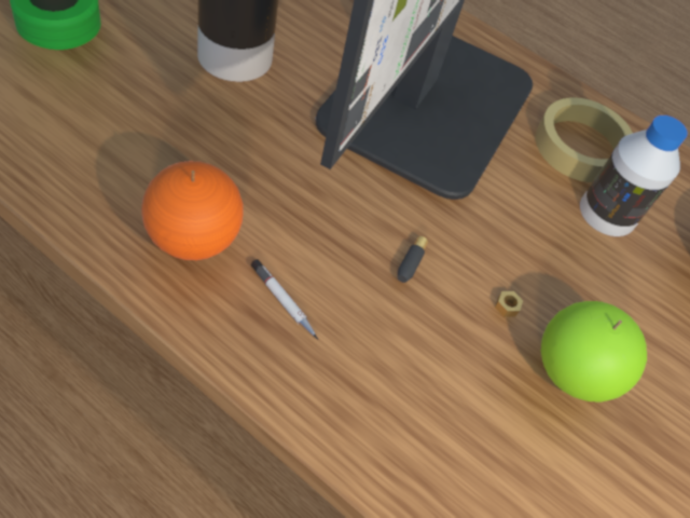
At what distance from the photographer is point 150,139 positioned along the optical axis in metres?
0.672

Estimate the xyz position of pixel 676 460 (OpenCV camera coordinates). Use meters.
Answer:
(0.258, 0.157, 0.575)

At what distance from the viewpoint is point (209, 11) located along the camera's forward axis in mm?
677

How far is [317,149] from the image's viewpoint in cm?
70.0

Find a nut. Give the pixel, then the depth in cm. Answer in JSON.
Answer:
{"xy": [512, 300], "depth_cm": 63.1}

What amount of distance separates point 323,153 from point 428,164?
0.232m

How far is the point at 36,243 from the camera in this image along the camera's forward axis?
24.18 inches

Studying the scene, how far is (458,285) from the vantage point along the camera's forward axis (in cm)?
63.6

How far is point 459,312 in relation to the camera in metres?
0.620

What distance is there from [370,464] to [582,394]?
0.170m

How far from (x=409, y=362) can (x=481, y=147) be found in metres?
0.251

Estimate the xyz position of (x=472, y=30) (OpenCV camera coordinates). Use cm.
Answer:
(14.7, -26.2, 84.7)

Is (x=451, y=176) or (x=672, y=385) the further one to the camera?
(x=451, y=176)

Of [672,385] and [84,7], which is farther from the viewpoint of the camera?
[84,7]

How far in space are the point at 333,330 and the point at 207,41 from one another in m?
0.316

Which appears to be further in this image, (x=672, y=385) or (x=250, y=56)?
(x=250, y=56)

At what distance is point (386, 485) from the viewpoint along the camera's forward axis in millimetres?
525

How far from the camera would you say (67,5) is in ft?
2.296

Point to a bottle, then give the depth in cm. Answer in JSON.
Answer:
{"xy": [634, 177], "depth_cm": 64.0}
